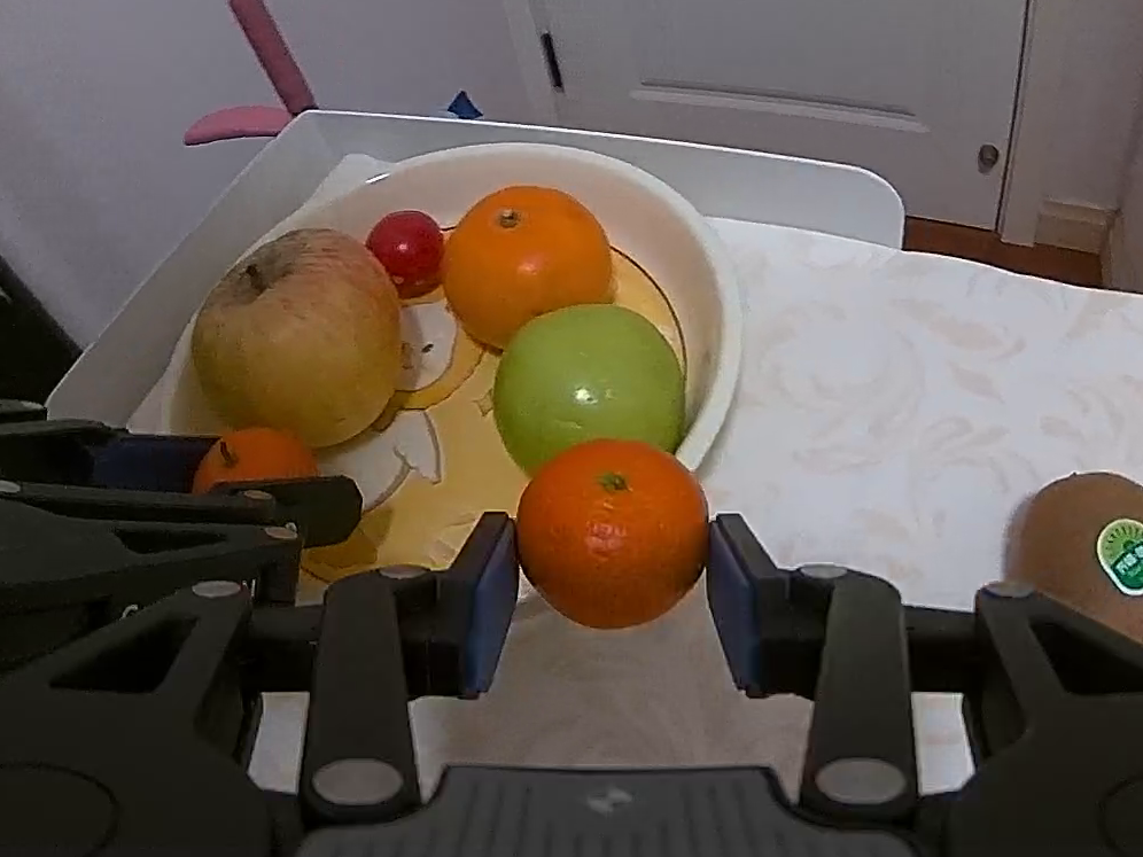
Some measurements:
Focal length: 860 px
gripper aperture needed for the orange at (609, 519)?
1: 0.016 m
2: 0.031 m
3: 0.115 m
4: 0.059 m
2: 0.031 m

which one closer to camera, the red cherry tomato at (406, 239) or the orange at (609, 519)?
1: the orange
2: the red cherry tomato
1: the orange

How far is the red cherry tomato at (406, 239) away from the orange at (609, 519)?
1: 0.053 m
2: 0.084 m
3: 0.132 m
4: 0.207 m
4: 0.207 m

